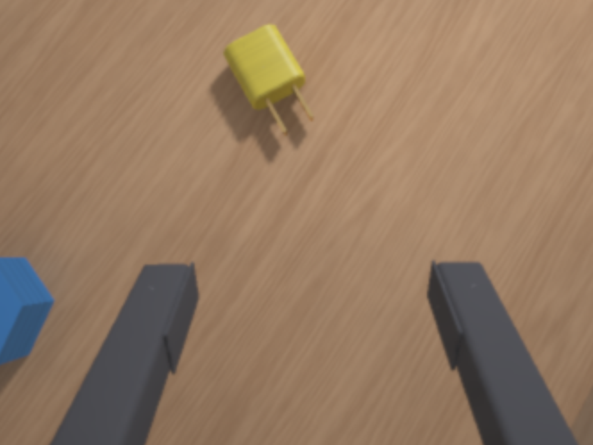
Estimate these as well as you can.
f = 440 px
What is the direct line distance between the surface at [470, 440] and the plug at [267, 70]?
6 inches
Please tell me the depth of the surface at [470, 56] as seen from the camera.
7 inches
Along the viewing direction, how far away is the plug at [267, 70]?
7 inches
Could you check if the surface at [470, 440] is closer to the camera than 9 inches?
yep
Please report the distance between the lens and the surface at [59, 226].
8 inches
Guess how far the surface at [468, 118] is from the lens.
7 inches
